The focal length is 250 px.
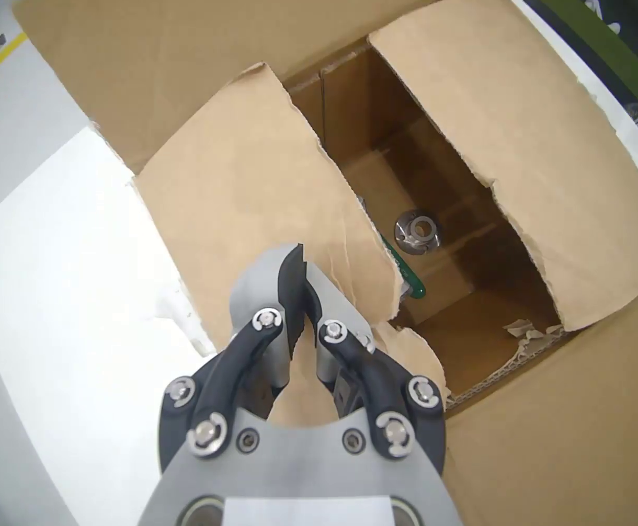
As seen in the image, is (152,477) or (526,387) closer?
(526,387)

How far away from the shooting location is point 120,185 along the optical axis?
13.18 inches

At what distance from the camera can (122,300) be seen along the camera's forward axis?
1.047 feet

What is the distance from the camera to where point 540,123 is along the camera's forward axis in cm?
15.0

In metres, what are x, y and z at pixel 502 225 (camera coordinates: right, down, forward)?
(0.217, -0.044, 0.299)

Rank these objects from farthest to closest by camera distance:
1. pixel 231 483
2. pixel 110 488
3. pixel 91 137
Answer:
pixel 91 137 > pixel 110 488 > pixel 231 483

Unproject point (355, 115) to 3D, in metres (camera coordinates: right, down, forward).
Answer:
(0.035, -0.142, 0.238)

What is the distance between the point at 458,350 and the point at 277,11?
0.892 ft

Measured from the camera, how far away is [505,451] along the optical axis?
136 millimetres

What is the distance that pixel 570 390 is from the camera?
13.8 cm

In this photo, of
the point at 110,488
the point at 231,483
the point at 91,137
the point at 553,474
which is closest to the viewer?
the point at 231,483

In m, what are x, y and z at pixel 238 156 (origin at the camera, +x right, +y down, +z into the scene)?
(-0.053, -0.070, 0.160)

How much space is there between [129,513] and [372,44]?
58.8cm

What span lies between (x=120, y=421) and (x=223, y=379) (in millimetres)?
379

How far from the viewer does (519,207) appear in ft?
0.486

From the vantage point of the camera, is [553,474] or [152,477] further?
[152,477]

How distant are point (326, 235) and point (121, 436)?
1.310 ft

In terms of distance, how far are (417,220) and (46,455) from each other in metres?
0.613

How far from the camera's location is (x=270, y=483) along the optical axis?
0.169 feet

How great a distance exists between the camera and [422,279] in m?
0.308

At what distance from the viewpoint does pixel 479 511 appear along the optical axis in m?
0.131

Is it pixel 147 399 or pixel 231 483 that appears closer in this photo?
pixel 231 483

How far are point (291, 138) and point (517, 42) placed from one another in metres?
0.167
